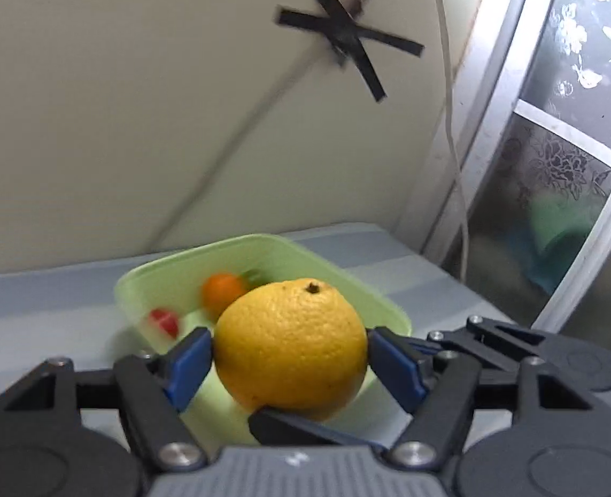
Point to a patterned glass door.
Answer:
(575,100)

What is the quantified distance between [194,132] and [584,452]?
1.209 feet

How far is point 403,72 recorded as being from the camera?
18.62 inches

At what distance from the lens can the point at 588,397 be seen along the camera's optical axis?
0.07 meters

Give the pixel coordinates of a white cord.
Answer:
(448, 100)

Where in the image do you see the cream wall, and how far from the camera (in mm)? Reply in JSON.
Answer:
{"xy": [74, 62], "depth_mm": 247}

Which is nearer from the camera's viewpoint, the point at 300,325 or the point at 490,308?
the point at 300,325

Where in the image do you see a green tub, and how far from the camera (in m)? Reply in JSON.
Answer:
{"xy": [373, 298], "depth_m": 0.323}

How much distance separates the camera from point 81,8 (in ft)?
0.73

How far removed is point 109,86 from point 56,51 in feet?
0.19

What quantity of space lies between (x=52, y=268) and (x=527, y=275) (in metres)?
0.64

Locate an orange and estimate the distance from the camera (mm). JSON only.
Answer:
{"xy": [292, 349], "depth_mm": 127}

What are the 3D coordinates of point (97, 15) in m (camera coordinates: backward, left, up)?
(-0.236, 0.159, 0.178)

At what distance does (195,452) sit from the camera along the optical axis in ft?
0.20

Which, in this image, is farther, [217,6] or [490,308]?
[490,308]

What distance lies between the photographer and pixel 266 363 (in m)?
0.13

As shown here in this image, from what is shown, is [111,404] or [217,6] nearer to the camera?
[111,404]

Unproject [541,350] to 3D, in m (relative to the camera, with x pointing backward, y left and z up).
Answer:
(-0.153, -0.107, -0.046)

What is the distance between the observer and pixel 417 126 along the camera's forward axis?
555 mm

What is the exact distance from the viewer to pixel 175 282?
0.30m

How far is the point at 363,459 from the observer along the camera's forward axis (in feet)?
0.19

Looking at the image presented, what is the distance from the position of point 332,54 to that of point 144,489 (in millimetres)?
424
